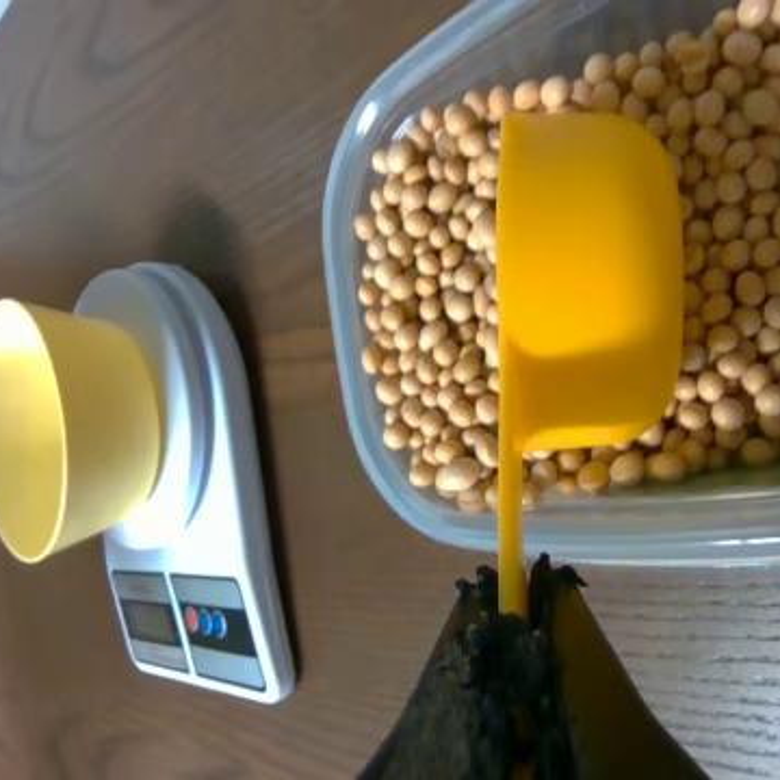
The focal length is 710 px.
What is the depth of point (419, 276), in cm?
17.4
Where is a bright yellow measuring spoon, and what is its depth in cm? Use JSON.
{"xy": [607, 347], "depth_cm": 11.3}
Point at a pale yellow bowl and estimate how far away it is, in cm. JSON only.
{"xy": [63, 397], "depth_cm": 28.0}
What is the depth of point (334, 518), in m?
0.305
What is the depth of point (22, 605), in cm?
57.4
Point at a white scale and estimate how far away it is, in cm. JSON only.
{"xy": [189, 560], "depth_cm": 34.4}
